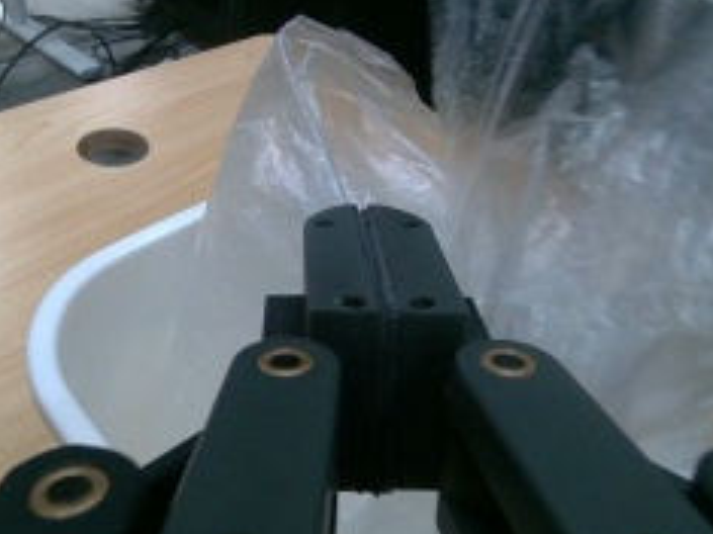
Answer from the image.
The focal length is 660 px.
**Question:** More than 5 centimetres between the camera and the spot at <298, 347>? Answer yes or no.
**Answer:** yes

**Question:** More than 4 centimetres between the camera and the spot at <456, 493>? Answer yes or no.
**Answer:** yes

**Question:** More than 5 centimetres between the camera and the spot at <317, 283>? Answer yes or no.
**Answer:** yes

